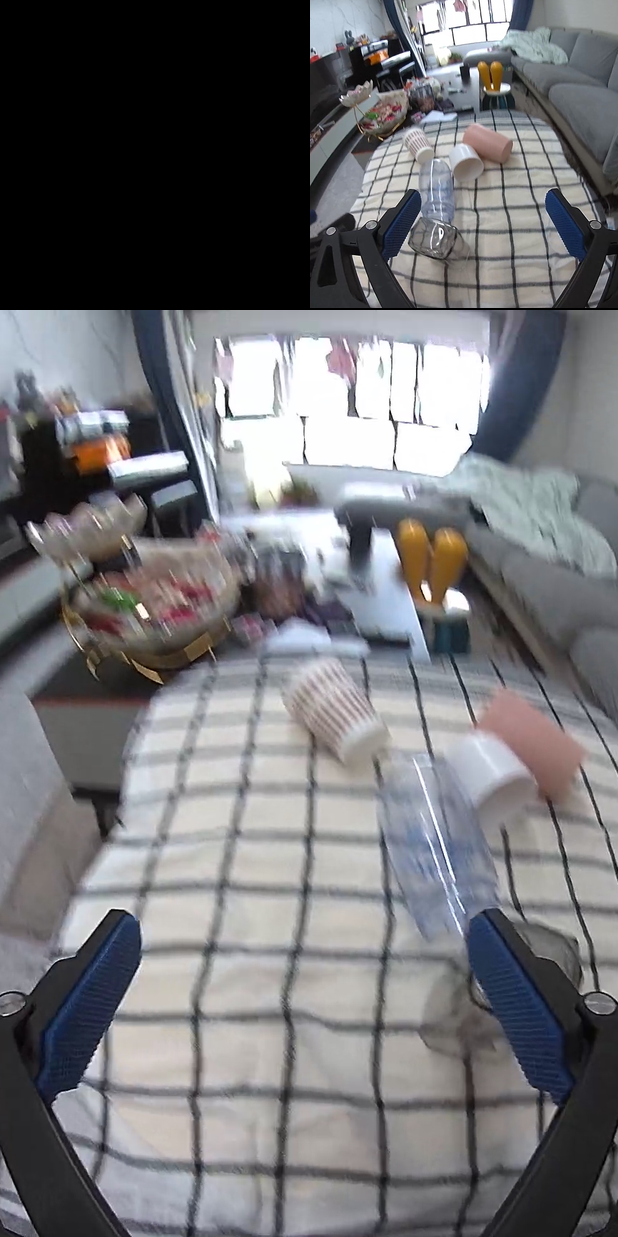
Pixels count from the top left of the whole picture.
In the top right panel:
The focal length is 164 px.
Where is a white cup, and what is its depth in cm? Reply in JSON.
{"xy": [466, 162], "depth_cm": 33.3}
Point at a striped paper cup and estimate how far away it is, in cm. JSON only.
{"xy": [418, 144], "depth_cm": 39.8}
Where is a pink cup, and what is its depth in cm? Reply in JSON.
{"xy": [487, 142], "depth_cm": 37.3}
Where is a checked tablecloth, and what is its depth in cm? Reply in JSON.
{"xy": [507, 202], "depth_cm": 31.0}
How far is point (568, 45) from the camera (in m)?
1.584
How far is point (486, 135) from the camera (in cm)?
38.0
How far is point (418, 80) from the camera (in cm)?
117.1
